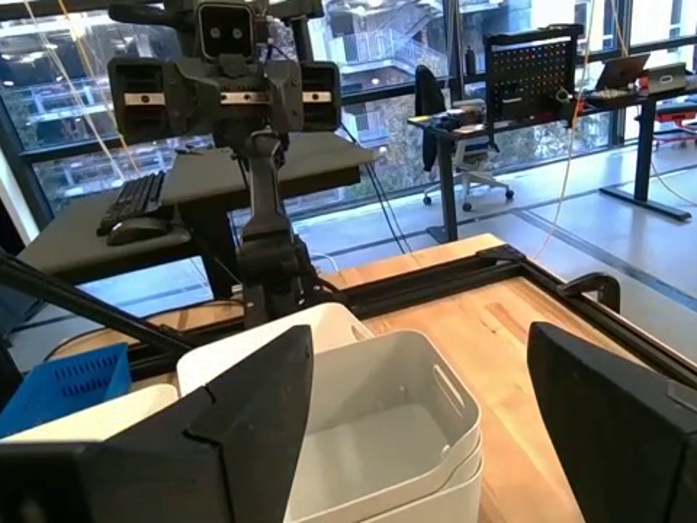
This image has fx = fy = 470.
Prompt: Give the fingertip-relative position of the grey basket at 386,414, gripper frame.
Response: left by 0.5 centimetres; down by 26.0 centimetres; forward by 29.9 centimetres

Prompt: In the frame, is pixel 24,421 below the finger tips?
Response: yes

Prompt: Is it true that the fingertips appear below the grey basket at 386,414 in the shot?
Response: no

